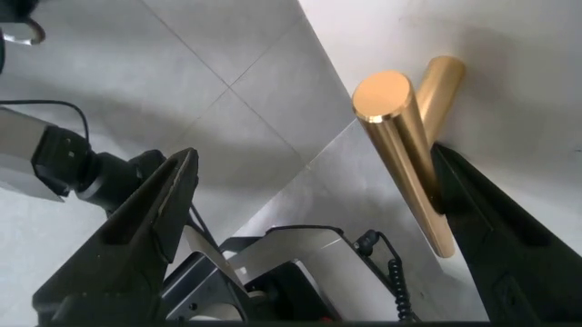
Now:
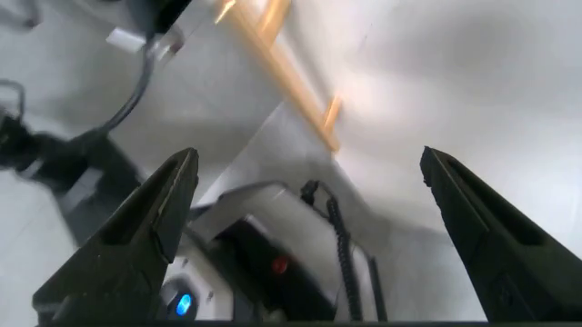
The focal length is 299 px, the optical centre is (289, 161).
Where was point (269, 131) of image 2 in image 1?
[329, 156]
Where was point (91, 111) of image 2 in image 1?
[152, 127]
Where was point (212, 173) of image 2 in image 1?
[263, 195]
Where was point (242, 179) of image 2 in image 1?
[294, 208]
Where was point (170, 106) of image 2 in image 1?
[230, 127]
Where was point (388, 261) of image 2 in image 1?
out of view
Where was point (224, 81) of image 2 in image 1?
[287, 103]
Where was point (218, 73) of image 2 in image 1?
[283, 95]
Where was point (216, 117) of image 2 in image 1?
[275, 140]
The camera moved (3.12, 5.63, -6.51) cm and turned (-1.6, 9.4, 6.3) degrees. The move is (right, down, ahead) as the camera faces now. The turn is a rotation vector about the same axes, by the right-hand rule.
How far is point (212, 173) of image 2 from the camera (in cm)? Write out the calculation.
Match in image 1: (263, 195)
Lens distortion: small
Corrected for the turn = (263, 195) rotated by (1.6, -9.4, -6.3) degrees = (216, 193)
Parallax in y = 193 − 173 = 20 px
Pixels from centre = 193 − 161 = 32 px
Depth = (focal length × move down − pixels from centre × move ahead) / parallax = (299 × 5.63 − 32 × (-6.51)) / 20 = (1683.37 − (-208.32)) / 20 = 1891.69 / 20 = 94.6 cm
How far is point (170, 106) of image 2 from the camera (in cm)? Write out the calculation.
Match in image 1: (230, 127)
Lens distortion: small
Corrected for the turn = (230, 127) rotated by (1.6, -9.4, -6.3) degrees = (173, 126)
Parallax in y = 126 − 106 = 20 px
Pixels from centre = 126 − 161 = -35 px
Depth = (focal length × move down − pixels from centre × move ahead) / parallax = (299 × 5.63 − (-35) × (-6.51)) / 20 = (1683.37 − 227.85) / 20 = 1455.52 / 20 = 72.8 cm
